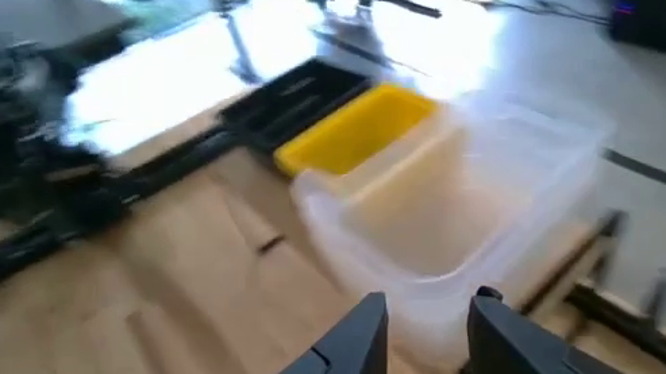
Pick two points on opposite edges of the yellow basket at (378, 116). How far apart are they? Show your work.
Real size ≈ 15.9 cm
Opposite edges: (289, 175), (415, 93)
Apparent size = sqrt((415 - 289)^2 + (175 - 93)^2) = 150 px
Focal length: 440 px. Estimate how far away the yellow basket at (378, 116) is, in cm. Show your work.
Distance from the camera = focal length * real size / apparent size = 440 * 15.9 / 150 = 46.6 cm
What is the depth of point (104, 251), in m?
0.684
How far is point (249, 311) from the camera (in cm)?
57.2
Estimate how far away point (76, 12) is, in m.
1.042
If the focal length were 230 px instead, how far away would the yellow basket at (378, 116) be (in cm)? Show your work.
Distance from the camera = focal length * real size / apparent size = 230 * 15.9 / 150 = 24.4 cm
